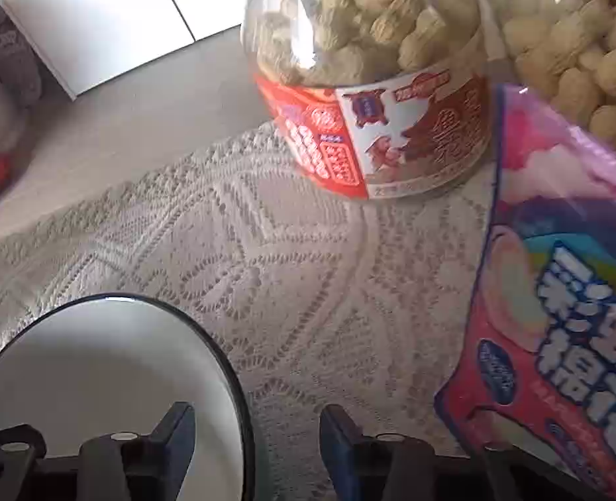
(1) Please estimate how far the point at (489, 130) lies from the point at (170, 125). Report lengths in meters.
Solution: 1.036 m
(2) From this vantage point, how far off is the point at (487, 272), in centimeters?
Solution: 13.7 cm
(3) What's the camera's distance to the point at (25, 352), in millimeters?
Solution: 162 mm
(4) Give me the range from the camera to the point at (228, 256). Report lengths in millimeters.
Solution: 269 mm
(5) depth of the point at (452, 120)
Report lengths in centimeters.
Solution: 21.7 cm
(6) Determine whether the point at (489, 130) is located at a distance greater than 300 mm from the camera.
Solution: No
